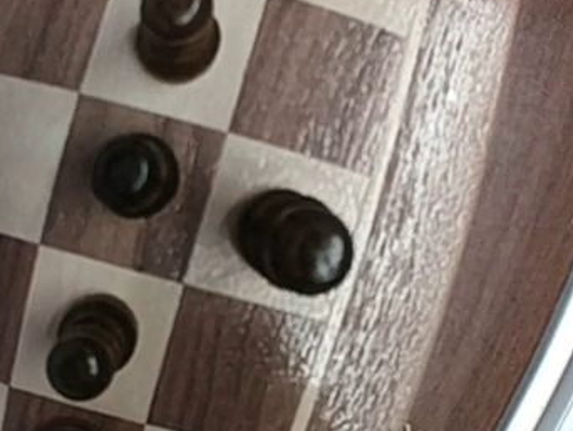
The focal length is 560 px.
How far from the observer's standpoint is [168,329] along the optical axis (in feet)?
0.350

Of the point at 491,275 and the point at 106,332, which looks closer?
the point at 106,332

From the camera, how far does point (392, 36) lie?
112 mm

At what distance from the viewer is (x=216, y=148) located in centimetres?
10.7

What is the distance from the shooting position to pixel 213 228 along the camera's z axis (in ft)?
0.352

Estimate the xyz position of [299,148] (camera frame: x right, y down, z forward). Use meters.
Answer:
(0.003, -0.013, 0.110)

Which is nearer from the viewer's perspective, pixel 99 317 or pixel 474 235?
pixel 99 317

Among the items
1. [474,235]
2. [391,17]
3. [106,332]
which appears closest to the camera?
[106,332]

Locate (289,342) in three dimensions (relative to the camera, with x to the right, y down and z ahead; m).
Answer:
(0.001, 0.025, 0.111)

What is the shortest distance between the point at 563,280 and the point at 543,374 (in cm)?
2.8

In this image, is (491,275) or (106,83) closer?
(106,83)

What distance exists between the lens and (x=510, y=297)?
0.146 m

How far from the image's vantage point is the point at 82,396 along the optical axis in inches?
3.13

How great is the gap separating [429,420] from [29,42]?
0.440 ft

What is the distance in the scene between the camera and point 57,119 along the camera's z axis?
0.101 metres

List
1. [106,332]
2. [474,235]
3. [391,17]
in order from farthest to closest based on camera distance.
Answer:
[474,235] → [391,17] → [106,332]

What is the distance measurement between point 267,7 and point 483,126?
52 mm

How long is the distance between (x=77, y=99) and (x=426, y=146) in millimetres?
70

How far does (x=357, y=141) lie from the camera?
0.111 meters

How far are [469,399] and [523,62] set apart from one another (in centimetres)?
9.4

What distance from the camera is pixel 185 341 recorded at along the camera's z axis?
10.7 cm

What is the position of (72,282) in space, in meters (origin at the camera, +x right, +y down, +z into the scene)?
(-0.041, 0.013, 0.103)

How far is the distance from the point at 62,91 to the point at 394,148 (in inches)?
2.62
